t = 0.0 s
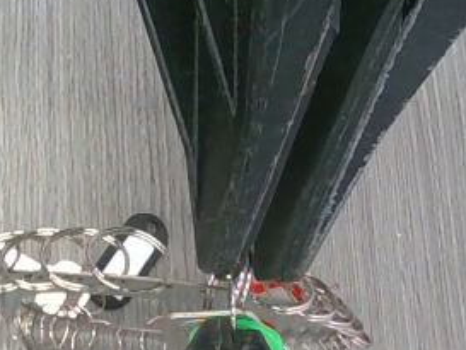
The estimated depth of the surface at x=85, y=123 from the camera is 12.4 in.
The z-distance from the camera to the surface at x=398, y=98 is 5.3 in.
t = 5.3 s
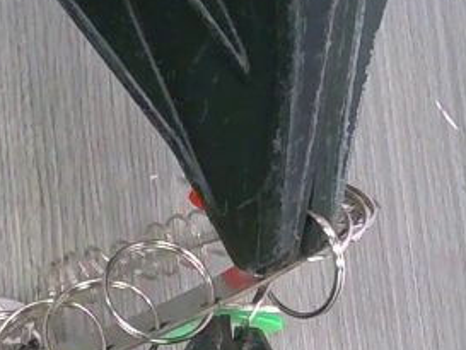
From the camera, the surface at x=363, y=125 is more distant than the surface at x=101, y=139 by 2.9 in.
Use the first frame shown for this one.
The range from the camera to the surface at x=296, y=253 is 5.8 in.
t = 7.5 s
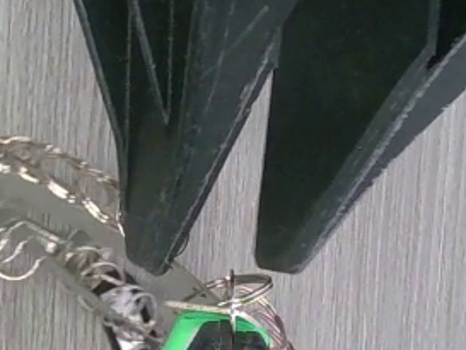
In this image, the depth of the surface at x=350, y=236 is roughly 14.1 in.
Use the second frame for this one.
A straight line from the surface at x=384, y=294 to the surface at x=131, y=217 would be 6.0 in long.
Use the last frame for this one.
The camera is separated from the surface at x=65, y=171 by 11.3 in.
